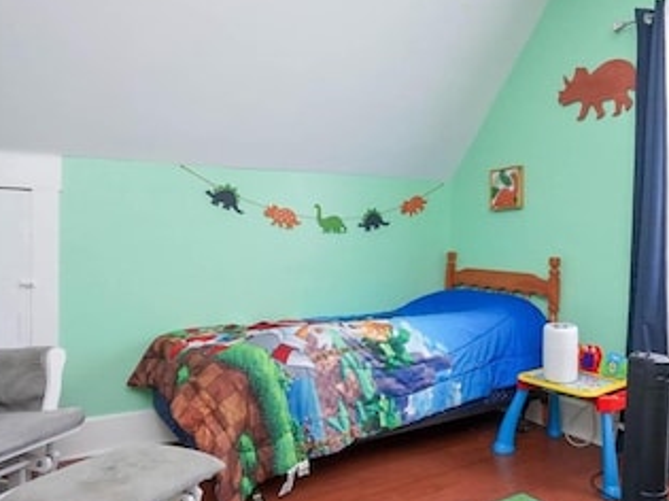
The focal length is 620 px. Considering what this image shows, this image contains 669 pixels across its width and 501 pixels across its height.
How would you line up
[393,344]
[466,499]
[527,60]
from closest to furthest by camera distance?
1. [466,499]
2. [393,344]
3. [527,60]

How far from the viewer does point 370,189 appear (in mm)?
3987

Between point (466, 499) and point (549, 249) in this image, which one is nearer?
point (466, 499)

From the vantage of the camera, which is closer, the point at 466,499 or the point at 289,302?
the point at 466,499

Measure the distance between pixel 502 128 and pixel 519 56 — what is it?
1.41 ft

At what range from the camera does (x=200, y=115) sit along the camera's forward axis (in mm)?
3272

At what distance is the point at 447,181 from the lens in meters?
4.28

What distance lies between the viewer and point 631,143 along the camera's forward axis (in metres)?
2.97

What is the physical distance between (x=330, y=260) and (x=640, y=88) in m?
1.96

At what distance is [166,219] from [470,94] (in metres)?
1.94

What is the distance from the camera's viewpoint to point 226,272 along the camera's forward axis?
3.51 metres

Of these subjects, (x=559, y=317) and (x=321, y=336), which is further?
(x=559, y=317)

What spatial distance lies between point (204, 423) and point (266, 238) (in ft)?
4.57

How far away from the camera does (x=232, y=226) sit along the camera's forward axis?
3.54m

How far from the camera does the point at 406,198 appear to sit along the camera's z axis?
4127mm

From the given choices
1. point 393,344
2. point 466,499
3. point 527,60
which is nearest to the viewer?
point 466,499

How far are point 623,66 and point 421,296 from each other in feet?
6.22

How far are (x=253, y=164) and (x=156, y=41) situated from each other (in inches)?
33.7

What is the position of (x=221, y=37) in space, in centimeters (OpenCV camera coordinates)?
(-50, -97, 303)

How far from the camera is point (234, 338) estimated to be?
9.43ft

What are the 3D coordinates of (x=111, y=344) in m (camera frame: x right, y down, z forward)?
(-1.10, 0.49, 3.22)

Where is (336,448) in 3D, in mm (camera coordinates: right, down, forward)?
(18, 875, 2649)

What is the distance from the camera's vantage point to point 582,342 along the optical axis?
3.22 metres
